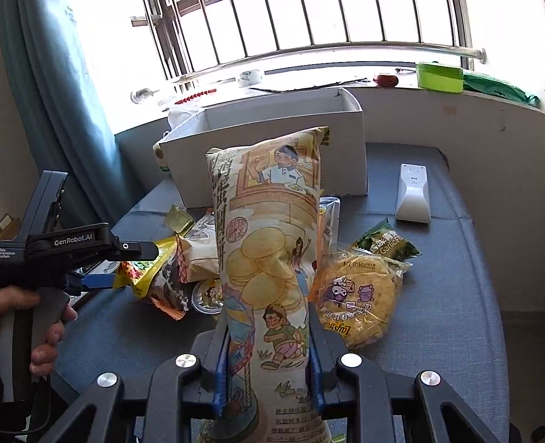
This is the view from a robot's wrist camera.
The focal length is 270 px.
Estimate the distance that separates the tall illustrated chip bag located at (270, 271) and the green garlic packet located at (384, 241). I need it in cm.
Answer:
17.3
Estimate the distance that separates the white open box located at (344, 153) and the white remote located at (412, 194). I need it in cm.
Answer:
10.0
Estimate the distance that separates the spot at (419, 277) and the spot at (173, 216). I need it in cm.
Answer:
31.9
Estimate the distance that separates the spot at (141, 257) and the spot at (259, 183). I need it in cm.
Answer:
17.5
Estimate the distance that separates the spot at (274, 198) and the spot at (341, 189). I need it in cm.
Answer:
27.7
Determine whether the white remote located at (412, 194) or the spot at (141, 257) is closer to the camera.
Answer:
spot at (141, 257)
